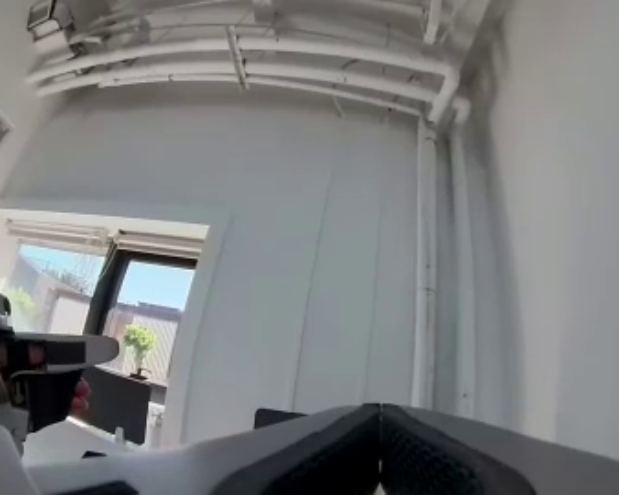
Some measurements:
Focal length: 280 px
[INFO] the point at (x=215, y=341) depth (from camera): 1.20 m
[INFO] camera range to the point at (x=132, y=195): 1.56 m
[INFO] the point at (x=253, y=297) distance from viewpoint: 1.27 m
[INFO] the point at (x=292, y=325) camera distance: 1.20 m
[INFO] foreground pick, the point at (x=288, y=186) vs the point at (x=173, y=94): The point at (x=288, y=186)
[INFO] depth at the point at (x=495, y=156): 1.43 m
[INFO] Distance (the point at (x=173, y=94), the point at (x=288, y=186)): 1.29 m
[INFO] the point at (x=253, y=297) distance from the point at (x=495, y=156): 1.61 m
